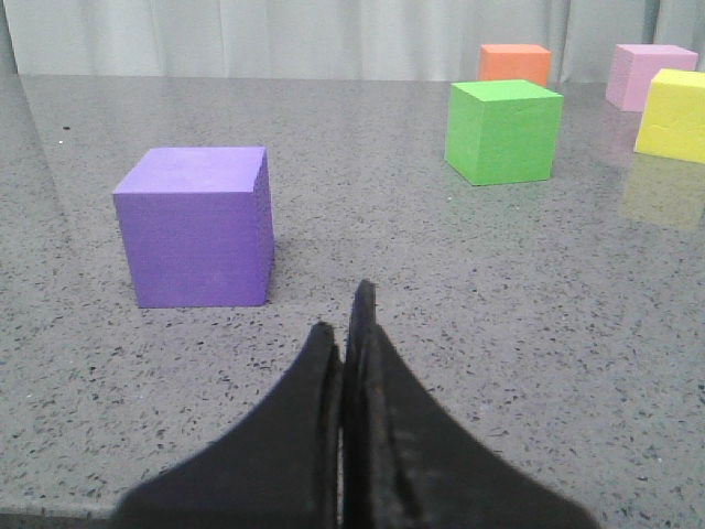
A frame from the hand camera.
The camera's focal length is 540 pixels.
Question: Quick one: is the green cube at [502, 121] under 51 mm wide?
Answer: no

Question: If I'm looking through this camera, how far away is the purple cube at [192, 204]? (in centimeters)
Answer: 23.3 cm

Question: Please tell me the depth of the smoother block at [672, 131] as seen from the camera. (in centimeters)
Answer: 43.6 cm

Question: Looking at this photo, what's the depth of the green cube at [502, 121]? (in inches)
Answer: 14.7 in

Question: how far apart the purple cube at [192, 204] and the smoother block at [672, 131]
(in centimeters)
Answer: 39.0 cm

